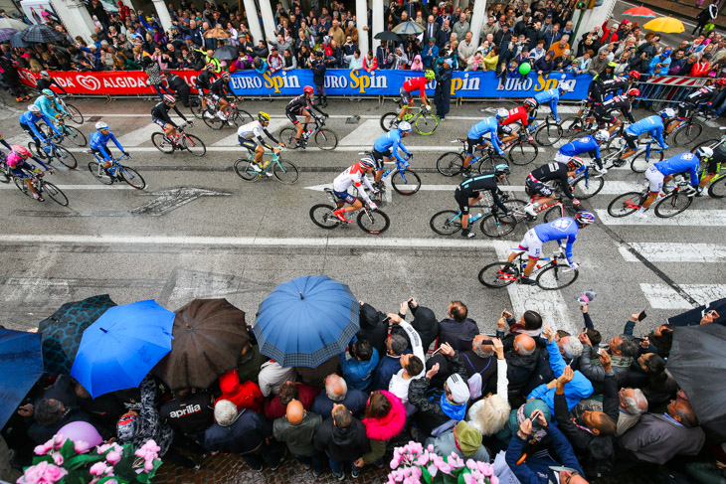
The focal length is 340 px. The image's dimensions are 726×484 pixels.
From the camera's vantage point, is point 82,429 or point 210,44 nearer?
point 82,429

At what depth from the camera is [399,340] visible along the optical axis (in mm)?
4094

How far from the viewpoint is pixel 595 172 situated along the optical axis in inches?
376

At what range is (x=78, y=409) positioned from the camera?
155 inches

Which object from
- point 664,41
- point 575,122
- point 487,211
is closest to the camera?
point 487,211

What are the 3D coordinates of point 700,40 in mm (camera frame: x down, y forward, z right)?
(-7492, 12570, 12529)

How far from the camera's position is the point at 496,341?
4.11 m

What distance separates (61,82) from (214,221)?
524 inches

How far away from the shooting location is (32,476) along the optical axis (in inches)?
94.4

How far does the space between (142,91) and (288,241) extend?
12.3 meters

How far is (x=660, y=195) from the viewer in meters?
7.95

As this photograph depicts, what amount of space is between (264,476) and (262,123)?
852 cm

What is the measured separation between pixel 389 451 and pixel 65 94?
20111 millimetres

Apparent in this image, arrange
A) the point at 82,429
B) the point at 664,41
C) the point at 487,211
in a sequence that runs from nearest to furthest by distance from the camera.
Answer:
the point at 82,429, the point at 487,211, the point at 664,41

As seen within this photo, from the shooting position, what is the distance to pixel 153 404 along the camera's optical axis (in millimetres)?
4035

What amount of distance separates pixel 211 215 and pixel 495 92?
11614mm

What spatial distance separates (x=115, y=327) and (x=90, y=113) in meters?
14.9

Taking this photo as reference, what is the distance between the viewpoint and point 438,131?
12.1m

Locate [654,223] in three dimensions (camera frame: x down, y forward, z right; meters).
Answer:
(-0.46, 8.21, 7.08)

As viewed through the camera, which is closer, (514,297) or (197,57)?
(514,297)

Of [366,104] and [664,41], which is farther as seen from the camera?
[664,41]

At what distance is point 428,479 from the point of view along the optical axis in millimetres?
2732

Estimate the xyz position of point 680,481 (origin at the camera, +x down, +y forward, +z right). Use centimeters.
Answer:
(242, 342, 321)
